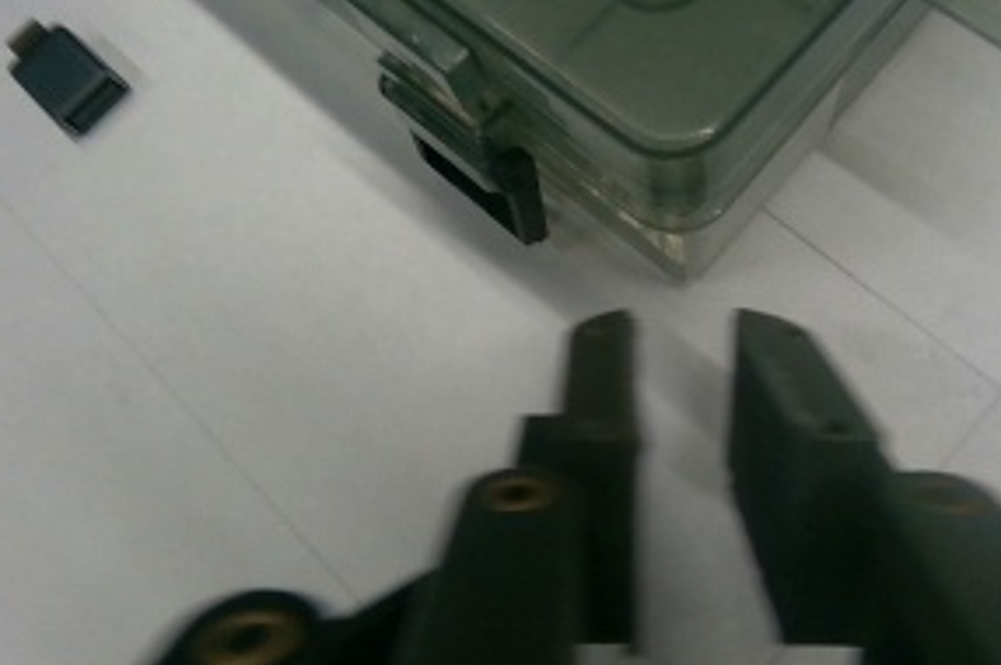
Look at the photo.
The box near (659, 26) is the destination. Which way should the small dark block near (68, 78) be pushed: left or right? right
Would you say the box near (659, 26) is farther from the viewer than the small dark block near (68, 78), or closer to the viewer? closer
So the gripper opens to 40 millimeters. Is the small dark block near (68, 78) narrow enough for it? yes
